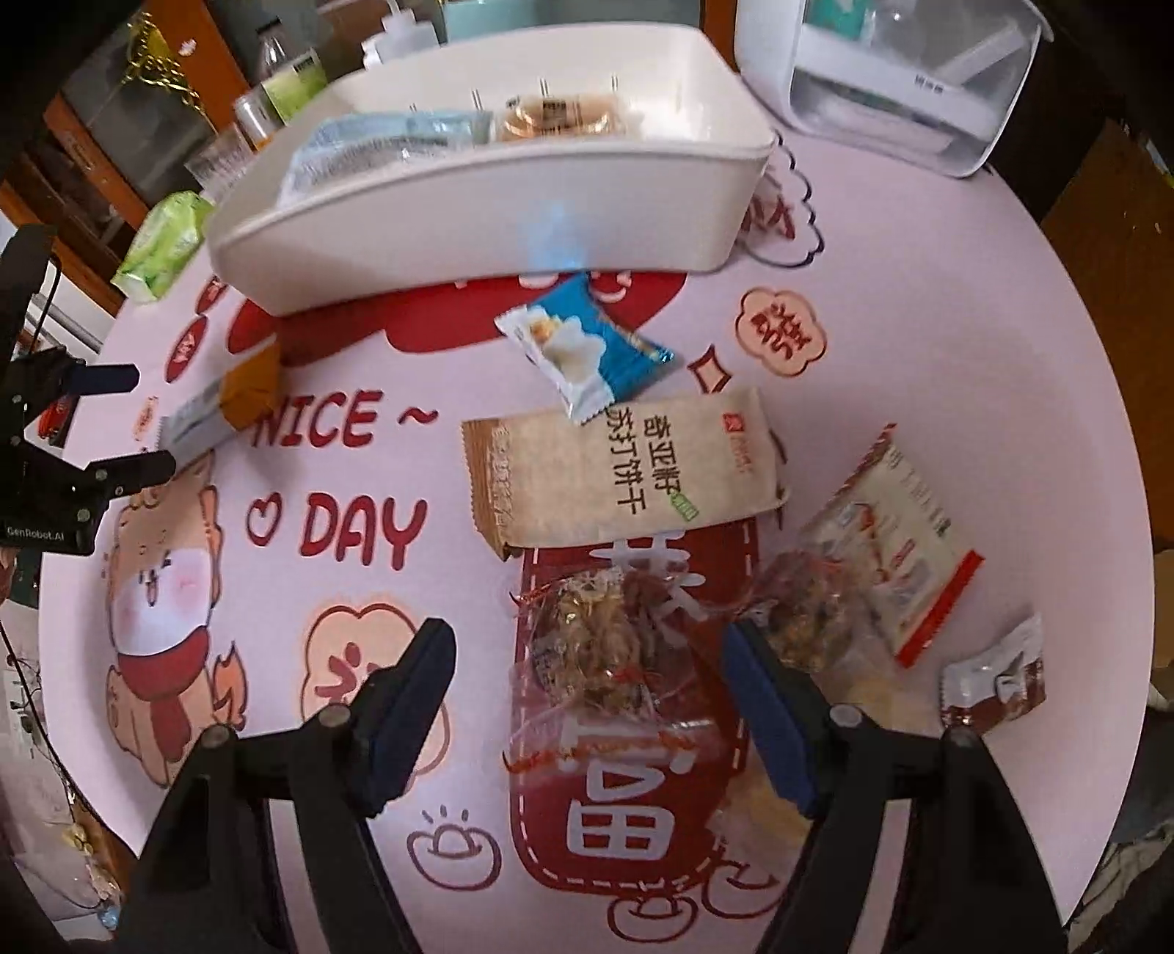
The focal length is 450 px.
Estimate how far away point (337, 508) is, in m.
0.188
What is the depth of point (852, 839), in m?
0.042
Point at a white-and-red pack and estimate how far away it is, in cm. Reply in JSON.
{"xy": [896, 544], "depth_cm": 15.2}
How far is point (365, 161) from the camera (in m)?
0.175
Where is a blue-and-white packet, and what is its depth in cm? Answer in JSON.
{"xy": [580, 353], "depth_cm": 17.4}
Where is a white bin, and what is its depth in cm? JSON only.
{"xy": [470, 213], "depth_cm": 16.5}
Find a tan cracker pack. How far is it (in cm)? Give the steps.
Position in the image: (617, 470)
Opposite edges: (470, 491), (778, 446)
Size in the image = √((778 - 470)² + (491 - 446)²) = 311 px
Physical size ≈ 12.5 cm
Distance from the camera = focal length × physical size / size in the image = 450 × 12.5 / 311 = 18.1 cm
